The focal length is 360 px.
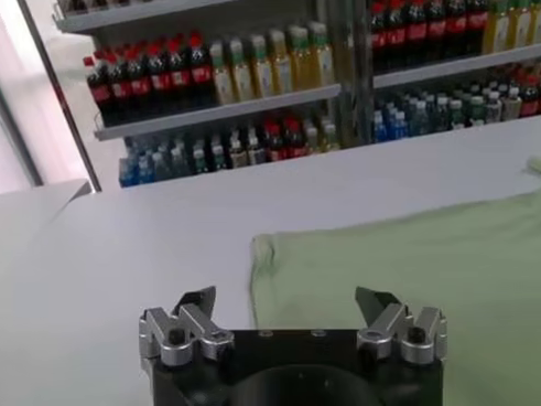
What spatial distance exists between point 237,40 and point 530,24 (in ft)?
3.345

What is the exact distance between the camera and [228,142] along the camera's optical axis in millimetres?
1475

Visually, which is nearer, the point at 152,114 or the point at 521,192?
the point at 521,192

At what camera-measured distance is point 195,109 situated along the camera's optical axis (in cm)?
128.6

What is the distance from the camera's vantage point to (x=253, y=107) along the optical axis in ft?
4.236

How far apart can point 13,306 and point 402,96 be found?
148.8cm

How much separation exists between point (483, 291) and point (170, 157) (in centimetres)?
127.1

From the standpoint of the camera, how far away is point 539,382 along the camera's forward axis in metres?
0.207

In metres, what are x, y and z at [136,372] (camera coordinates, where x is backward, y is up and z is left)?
(-0.255, -0.121, 0.097)

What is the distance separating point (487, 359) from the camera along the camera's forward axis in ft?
0.734

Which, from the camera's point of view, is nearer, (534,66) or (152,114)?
(152,114)

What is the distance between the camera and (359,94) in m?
1.217

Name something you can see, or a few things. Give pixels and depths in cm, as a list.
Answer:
- shirt [439, 266]: 30.3 cm

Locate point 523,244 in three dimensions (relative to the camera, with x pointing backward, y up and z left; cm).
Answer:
(-31.2, -3.5, -21.6)

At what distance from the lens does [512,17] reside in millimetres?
1262

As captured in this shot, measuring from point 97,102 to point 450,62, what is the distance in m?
1.243

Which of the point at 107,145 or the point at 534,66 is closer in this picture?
the point at 534,66

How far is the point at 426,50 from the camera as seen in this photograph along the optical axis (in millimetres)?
1303
